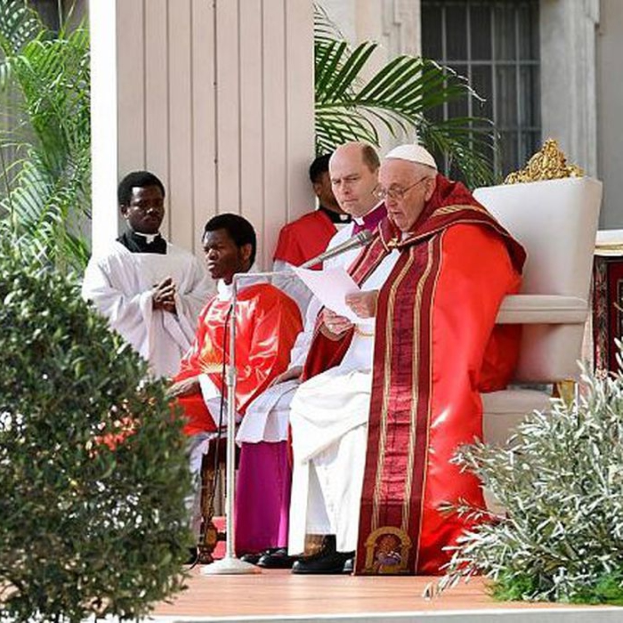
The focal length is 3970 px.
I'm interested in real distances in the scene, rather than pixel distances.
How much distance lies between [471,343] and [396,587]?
5.23 feet

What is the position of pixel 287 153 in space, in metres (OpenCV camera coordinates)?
(-0.11, -0.73, 18.46)

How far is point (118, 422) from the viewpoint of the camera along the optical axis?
8.25 m

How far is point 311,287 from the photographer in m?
13.9

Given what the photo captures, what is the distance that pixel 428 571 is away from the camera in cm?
1360

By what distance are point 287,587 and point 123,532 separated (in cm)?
473

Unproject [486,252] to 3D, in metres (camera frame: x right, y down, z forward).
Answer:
(0.62, -0.21, 14.13)

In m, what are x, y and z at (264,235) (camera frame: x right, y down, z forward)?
(-0.22, -0.35, 18.19)

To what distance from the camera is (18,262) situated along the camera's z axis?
8176 mm

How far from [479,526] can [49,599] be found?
3.49 m

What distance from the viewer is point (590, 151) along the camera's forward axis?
3016 centimetres

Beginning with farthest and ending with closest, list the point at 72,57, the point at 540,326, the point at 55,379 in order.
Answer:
the point at 72,57
the point at 540,326
the point at 55,379

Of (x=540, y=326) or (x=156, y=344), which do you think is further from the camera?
(x=156, y=344)

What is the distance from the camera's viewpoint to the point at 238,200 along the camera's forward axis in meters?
18.2

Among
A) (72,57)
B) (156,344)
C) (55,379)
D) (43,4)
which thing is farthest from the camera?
(43,4)

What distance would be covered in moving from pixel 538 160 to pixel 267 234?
1.31 meters

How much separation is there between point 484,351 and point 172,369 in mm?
3386

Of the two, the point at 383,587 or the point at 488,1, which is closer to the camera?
the point at 383,587

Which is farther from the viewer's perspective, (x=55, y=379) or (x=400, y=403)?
(x=400, y=403)

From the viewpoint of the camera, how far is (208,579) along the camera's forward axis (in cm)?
1340

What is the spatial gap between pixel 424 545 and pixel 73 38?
291 inches

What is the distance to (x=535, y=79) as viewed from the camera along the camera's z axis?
31034mm

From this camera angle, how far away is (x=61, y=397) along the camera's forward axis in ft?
25.7
